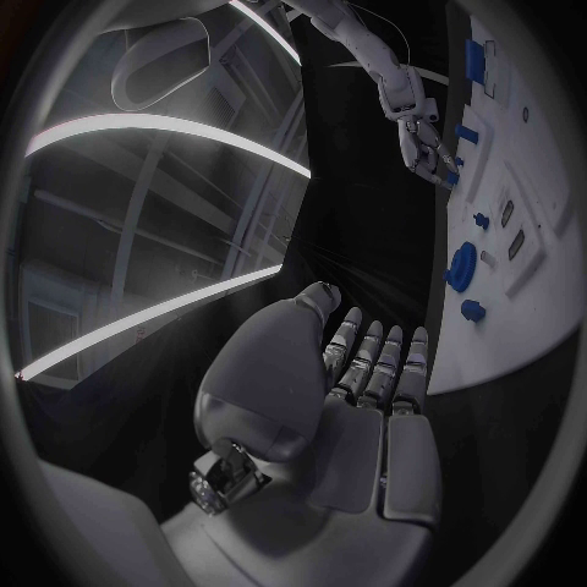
how far away is pixel (199,206) from the camera in this shot
I need it in feet. A rough figure will do. 6 ft
Which is farther away in this picture, pixel (401,268) or pixel (340,230)? pixel (340,230)
what is distance of pixel (188,206) to the camera
I need it in feet. A rough figure will do. 5 ft
Straight-line distance, pixel (340,230) to pixel (188,206), in feet? A rough figure will do. 6 ft
What is the depth value of pixel (149,259), in feet? A rough figure will do. 5 ft
